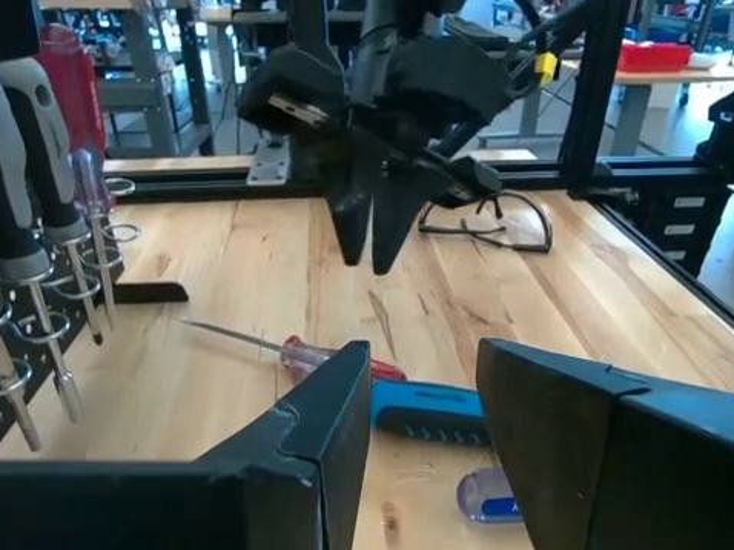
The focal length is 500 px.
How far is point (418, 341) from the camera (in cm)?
40.6
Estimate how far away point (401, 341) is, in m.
0.405
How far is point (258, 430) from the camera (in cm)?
6.5
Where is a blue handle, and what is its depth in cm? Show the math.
Position in the image: (419, 410)
Opposite edges: (427, 439), (434, 384)
Size in pixels = √((434 - 427)² + (439 - 384)²) = 55 px
Real size ≈ 3.3 cm
Distance from the camera = focal length × real size / size in pixels = 500 × 3.3 / 55 = 30.0 cm
